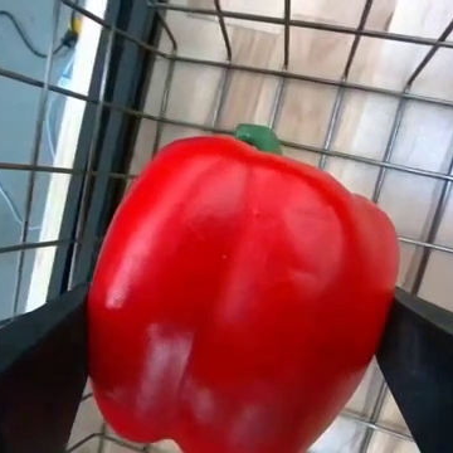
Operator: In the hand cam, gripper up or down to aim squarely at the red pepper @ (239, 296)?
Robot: Up
